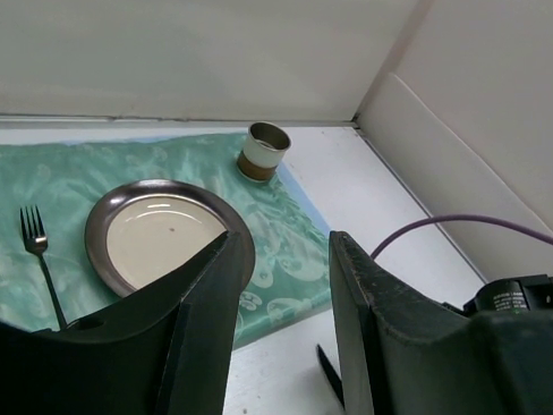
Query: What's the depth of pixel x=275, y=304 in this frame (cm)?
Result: 60.5 cm
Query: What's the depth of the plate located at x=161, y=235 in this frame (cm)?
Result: 61.0 cm
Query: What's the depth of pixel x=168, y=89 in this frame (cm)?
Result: 78.2 cm
